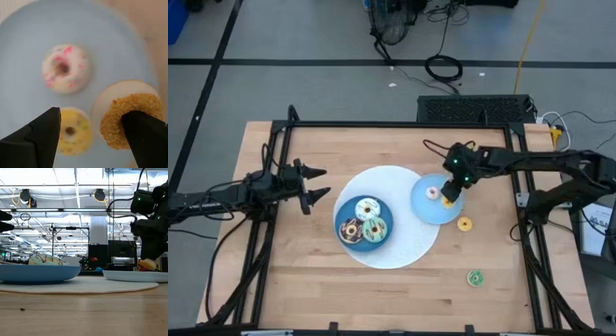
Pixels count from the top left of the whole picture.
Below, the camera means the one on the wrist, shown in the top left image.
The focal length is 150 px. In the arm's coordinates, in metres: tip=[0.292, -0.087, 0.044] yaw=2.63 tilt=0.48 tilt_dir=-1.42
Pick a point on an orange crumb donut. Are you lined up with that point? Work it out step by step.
Orange crumb donut: pixel (114, 120)
Going straight down, the gripper lands at: (91, 110)
Error right in the picture: about 0.016 m
Error up in the picture: about -0.005 m
Picture right, in the arm's axes = (cos(yaw), sin(yaw)) = (cos(2.63), sin(2.63)) = (-0.872, 0.490)
Picture up, in the arm's axes = (-sin(yaw), cos(yaw)) = (-0.490, -0.872)
Move = error right * picture right + error up * picture up = 0.016 * (-0.872, 0.490) + (-0.005) * (-0.490, -0.872) = (-0.012, 0.012) m
Target = tip + move = (0.292, -0.087) + (-0.012, 0.012) = (0.280, -0.075) m
Length of the move = sqrt((-0.012)^2 + 0.012^2) = 0.017 m
Lined up (within 0.02 m)? 0.017 < 0.02, so yes
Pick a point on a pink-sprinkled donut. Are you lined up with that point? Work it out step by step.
Pink-sprinkled donut: pixel (62, 68)
Going straight down, the gripper lands at: (91, 110)
Error right in the picture: about -0.036 m
Error up in the picture: about 0.036 m
Picture right, in the arm's axes = (cos(yaw), sin(yaw)) = (cos(2.63), sin(2.63)) = (-0.872, 0.490)
Picture up, in the arm's axes = (-sin(yaw), cos(yaw)) = (-0.490, -0.872)
Move = error right * picture right + error up * picture up = -0.036 * (-0.872, 0.490) + 0.036 * (-0.490, -0.872) = (0.014, -0.049) m
Target = tip + move = (0.292, -0.087) + (0.014, -0.049) = (0.306, -0.136) m
Length of the move = sqrt(0.014^2 + (-0.049)^2) = 0.051 m
Lined up (within 0.02 m)? 0.051 >= 0.02, so no
